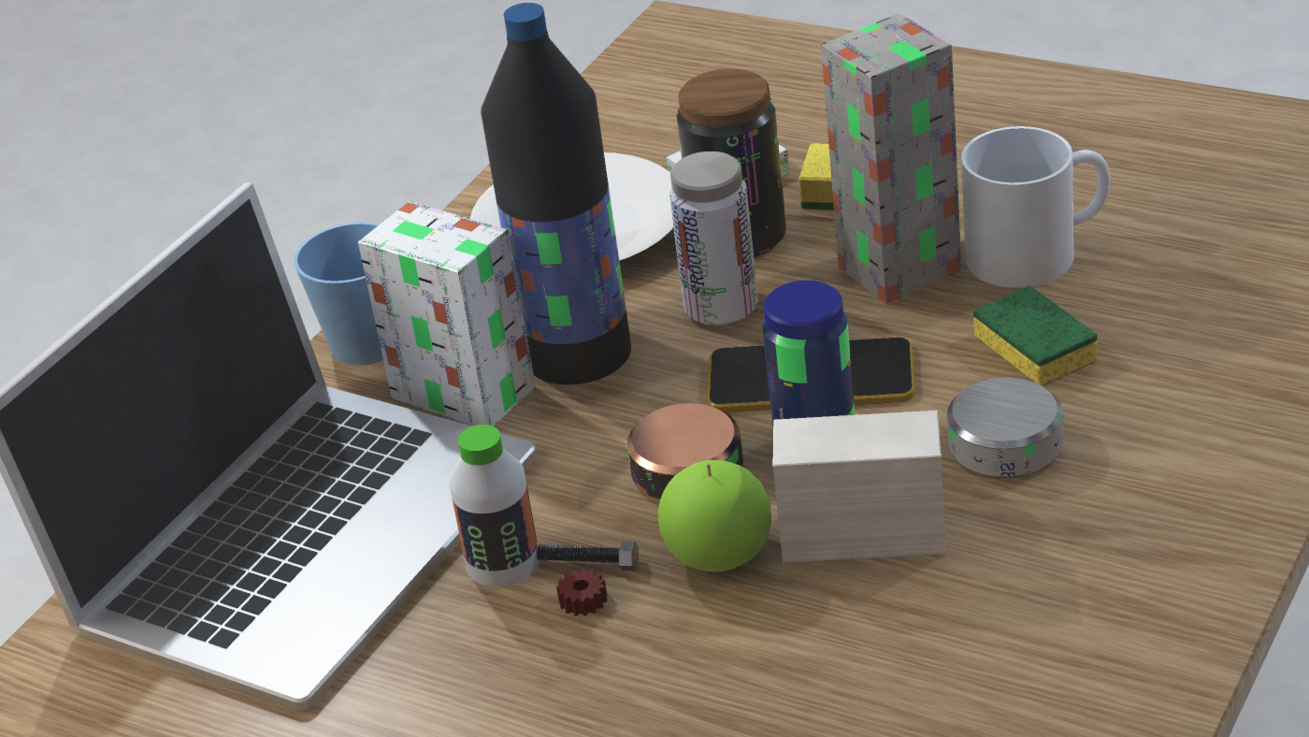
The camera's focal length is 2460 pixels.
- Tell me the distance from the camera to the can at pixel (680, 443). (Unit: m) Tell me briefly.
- Estimated at 1.83 m.
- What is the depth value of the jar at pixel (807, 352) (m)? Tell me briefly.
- 1.77 m from the camera.
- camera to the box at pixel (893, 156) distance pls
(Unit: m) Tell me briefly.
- The camera is 1.93 m from the box at pixel (893, 156).
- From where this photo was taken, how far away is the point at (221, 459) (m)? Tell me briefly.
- I'd estimate 1.89 m.
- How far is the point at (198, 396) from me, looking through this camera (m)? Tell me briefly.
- The depth is 1.86 m.
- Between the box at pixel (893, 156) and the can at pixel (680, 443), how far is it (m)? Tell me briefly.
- Just about 0.30 m.
